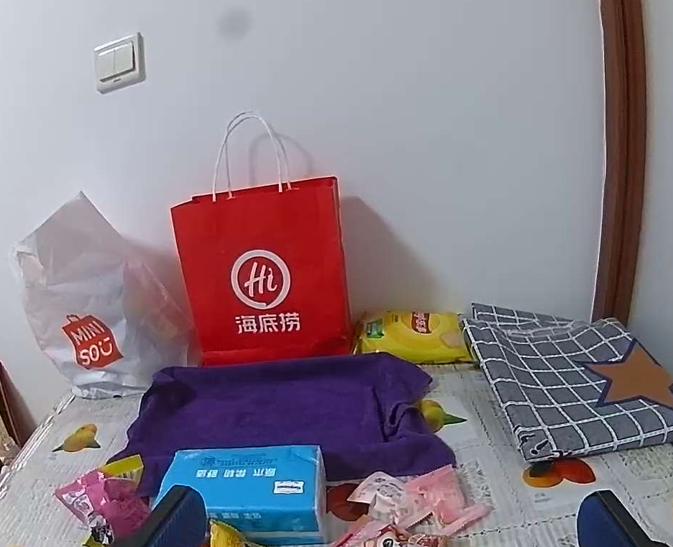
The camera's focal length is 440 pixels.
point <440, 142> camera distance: 659 mm.
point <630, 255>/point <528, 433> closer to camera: Point <528, 433>.
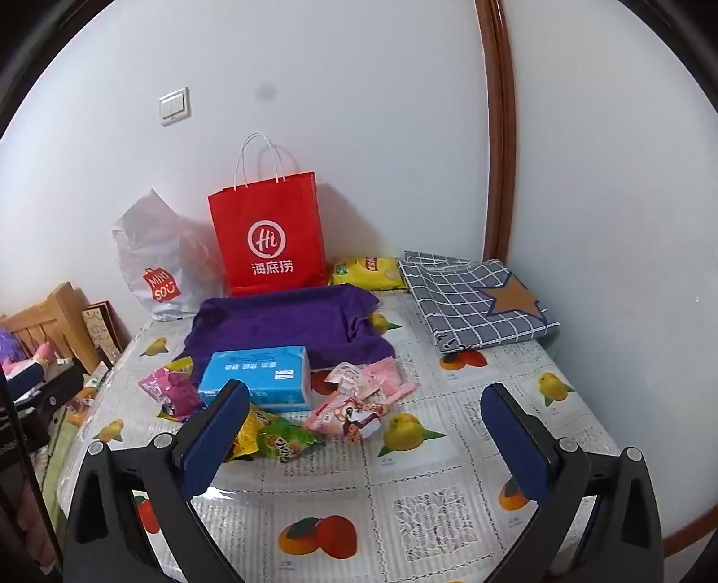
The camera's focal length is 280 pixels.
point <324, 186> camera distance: 612 mm.
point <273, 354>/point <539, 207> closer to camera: Point <273, 354>.
